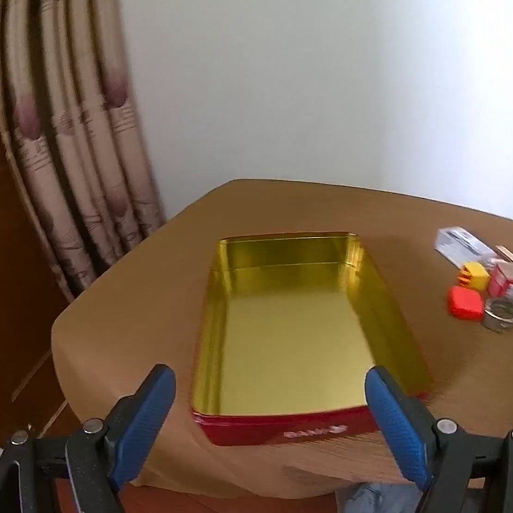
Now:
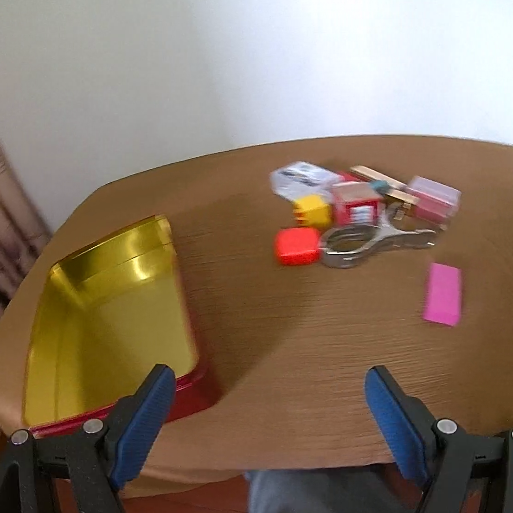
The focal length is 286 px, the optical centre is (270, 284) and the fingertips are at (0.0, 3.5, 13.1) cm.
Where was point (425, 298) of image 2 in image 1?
out of view
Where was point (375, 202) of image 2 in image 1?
out of view
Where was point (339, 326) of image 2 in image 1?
[496, 378]
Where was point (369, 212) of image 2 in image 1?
out of view
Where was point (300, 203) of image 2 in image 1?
[468, 267]
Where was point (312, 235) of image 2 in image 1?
[478, 298]
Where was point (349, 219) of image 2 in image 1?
[504, 292]
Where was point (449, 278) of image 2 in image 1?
out of view
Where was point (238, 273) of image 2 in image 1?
[417, 312]
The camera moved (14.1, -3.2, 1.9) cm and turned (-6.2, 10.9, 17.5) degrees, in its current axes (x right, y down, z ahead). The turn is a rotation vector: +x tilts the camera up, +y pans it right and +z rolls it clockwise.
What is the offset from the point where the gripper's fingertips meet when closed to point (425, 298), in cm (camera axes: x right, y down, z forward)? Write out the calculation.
Match in image 1: out of view, so can't triangulate
Depth ≈ 24.2 cm
Right of the camera ≈ 14.7 cm
Down from the camera ≈ 1.3 cm
Offset = (right, down, depth) - fingertips = (14.7, 1.3, 24.2) - (0.0, 3.5, 13.1) = (14.7, -2.2, 11.1) cm
Would the fingertips close on that exact spot? no
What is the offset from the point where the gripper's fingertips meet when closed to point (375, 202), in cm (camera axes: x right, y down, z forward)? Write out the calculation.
Match in image 1: out of view, so can't triangulate
Depth ≈ 30.0 cm
Right of the camera ≈ 11.9 cm
Down from the camera ≈ -9.3 cm
Offset = (right, down, depth) - fingertips = (11.9, -9.3, 30.0) - (0.0, 3.5, 13.1) = (11.9, -12.8, 16.9) cm
Would the fingertips close on that exact spot? no
